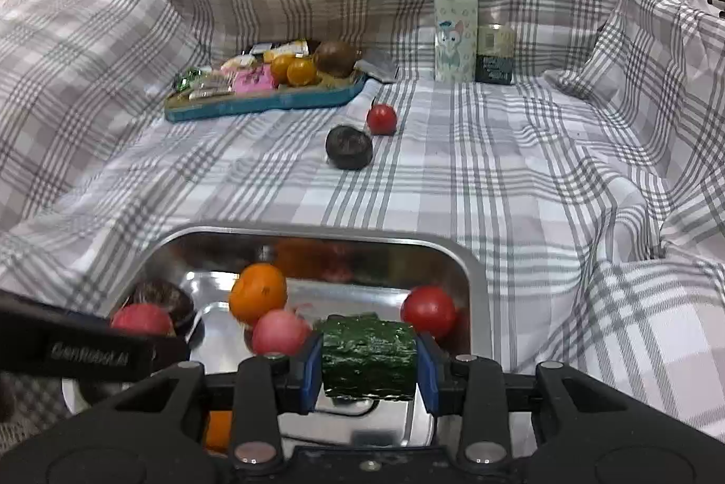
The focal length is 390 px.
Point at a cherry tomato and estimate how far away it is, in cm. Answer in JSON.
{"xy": [429, 310], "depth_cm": 23.4}
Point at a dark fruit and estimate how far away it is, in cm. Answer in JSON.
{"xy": [348, 147], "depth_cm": 36.2}
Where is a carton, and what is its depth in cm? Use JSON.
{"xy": [495, 56], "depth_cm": 51.9}
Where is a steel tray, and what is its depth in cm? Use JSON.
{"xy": [473, 278], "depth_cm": 24.2}
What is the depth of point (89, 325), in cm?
12.3
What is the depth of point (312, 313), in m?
0.266
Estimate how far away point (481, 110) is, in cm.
45.7
